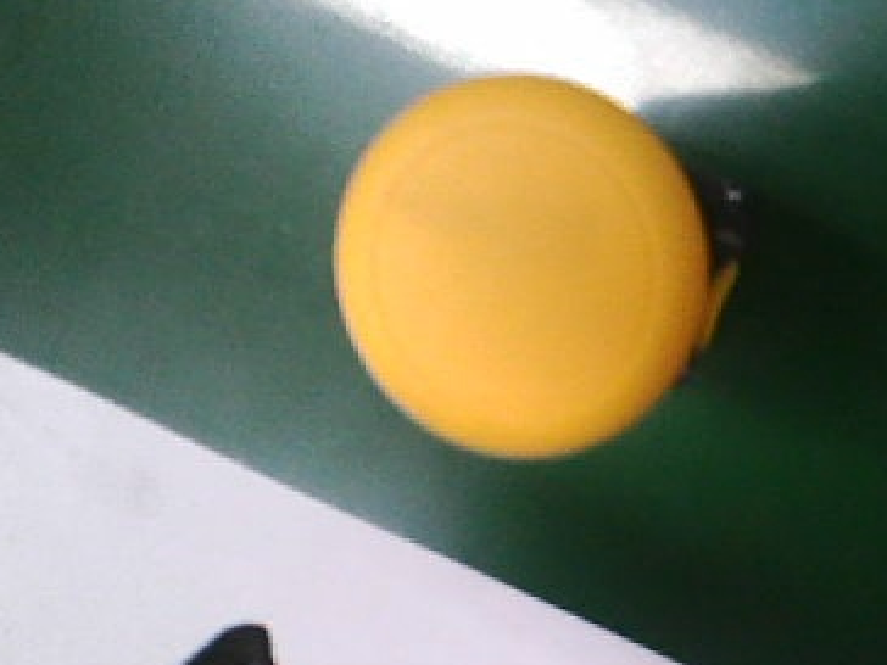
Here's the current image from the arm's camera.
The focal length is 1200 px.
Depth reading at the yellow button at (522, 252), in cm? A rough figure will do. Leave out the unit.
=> 10
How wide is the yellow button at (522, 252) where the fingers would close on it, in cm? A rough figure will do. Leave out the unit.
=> 3
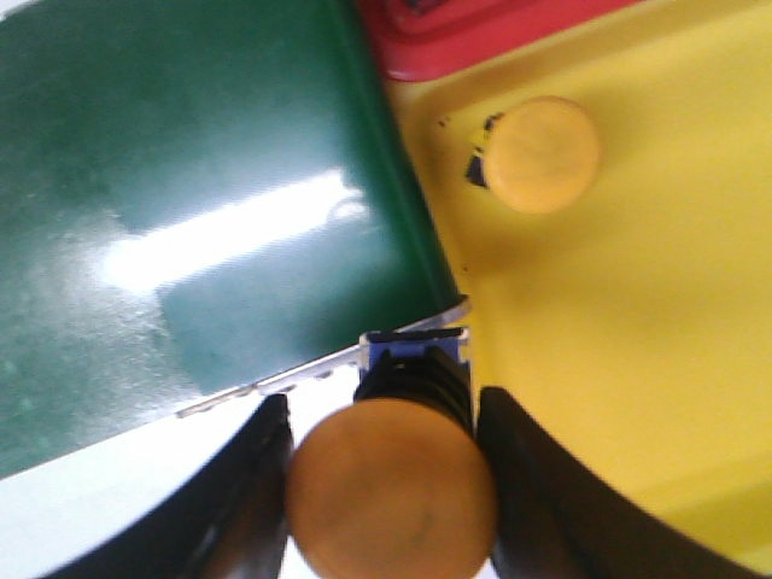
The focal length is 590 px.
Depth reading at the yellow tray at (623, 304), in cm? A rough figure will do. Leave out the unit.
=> 27
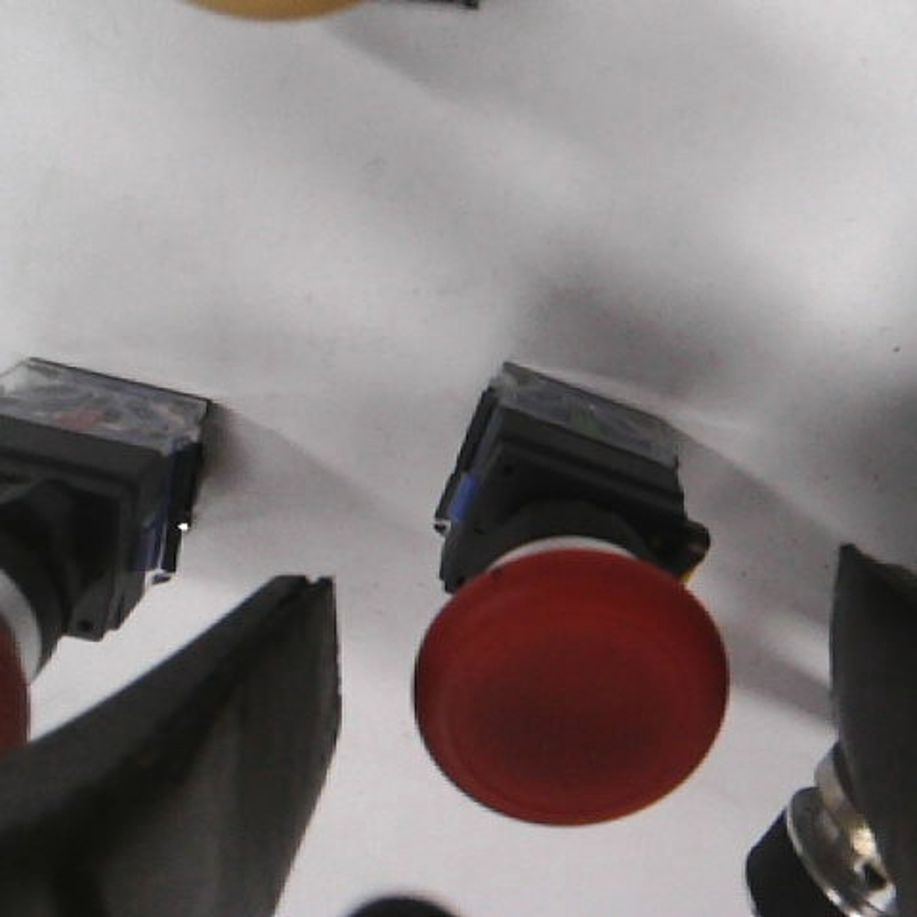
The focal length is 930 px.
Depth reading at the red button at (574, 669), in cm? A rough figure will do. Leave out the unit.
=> 11
